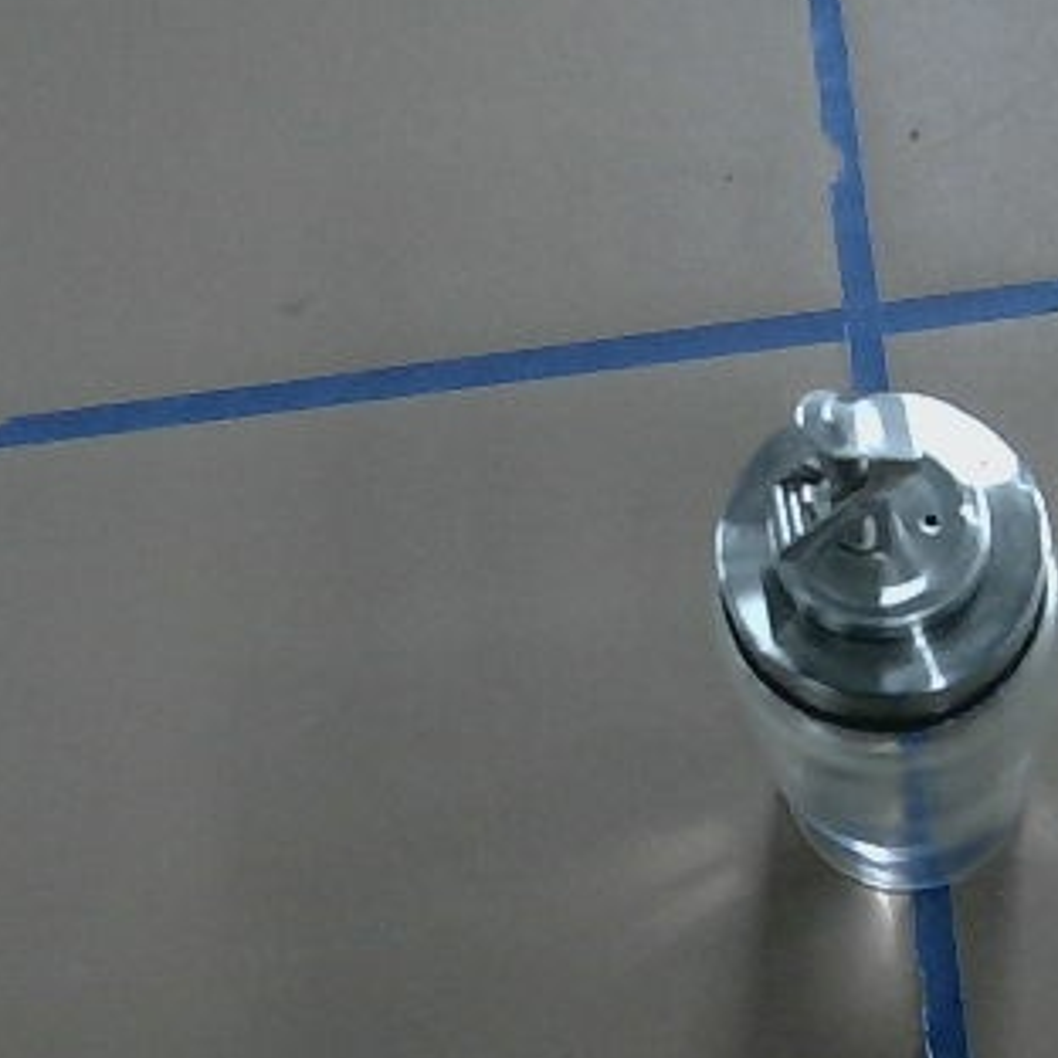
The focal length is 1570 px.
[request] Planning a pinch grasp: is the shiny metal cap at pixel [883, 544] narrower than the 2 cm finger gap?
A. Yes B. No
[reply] B. No
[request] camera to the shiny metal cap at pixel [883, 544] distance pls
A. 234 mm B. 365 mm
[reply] A. 234 mm
